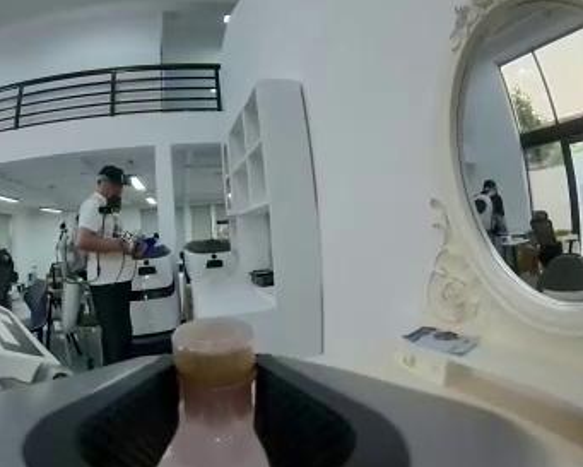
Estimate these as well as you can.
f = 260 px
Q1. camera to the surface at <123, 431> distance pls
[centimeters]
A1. 5.7 cm

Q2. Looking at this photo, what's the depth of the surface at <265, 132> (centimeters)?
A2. 121.5 cm

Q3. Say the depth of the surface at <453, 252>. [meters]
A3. 0.611 m

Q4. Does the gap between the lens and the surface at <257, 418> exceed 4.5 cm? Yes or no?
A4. yes

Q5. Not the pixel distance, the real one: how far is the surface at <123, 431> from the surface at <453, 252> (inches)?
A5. 27.9 in

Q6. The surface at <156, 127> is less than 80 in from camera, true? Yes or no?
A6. no

